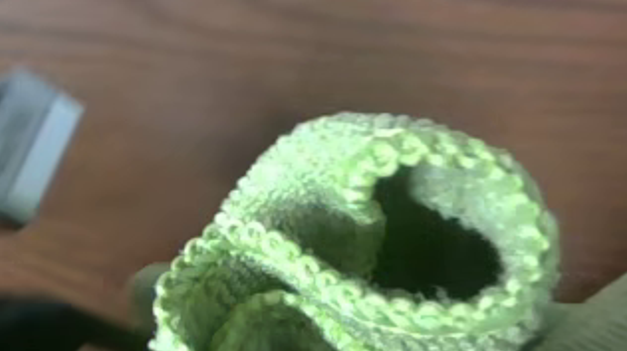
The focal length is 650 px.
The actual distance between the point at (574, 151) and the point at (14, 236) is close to 27.8 centimeters.
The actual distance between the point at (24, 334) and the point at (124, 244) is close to 15.6 centimeters.
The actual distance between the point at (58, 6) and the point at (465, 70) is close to 30.9 centimeters.
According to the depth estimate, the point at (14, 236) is 33.8 centimeters from the camera.
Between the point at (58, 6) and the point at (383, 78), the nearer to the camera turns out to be the point at (383, 78).
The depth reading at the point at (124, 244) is 30.0 centimeters.
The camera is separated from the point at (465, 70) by 26.8 centimeters.
